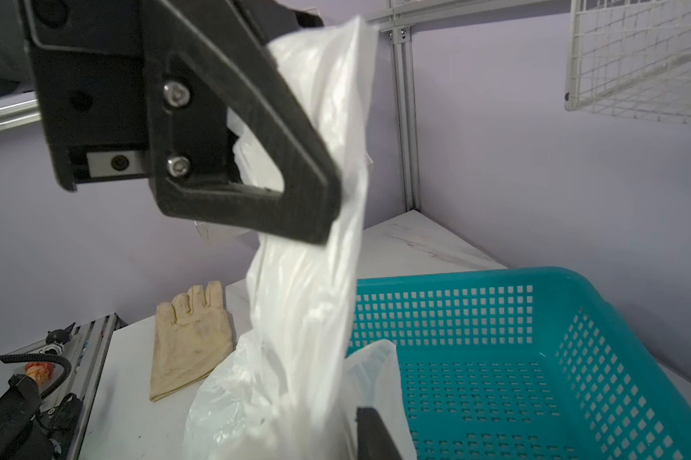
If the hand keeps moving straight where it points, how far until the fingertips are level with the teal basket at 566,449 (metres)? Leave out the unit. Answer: 0.152
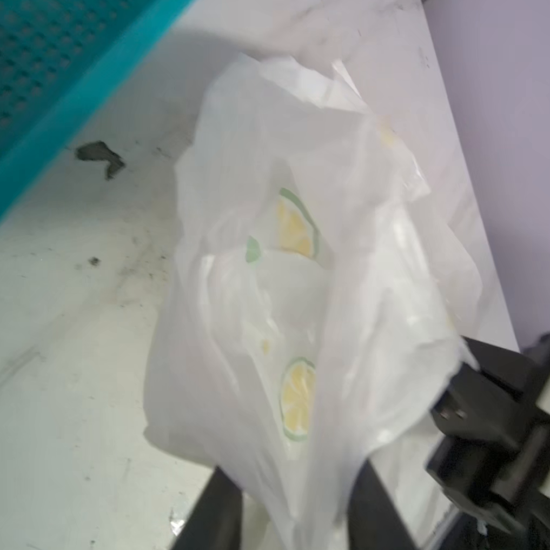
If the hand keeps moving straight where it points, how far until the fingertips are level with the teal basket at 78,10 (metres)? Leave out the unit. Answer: 0.260
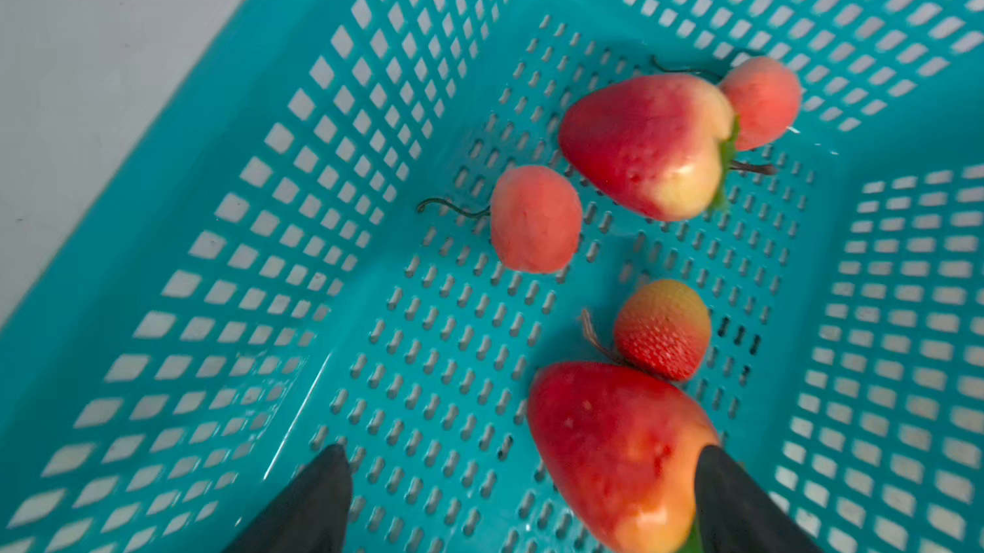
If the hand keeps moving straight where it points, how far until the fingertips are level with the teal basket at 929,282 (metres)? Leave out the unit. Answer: 0.083
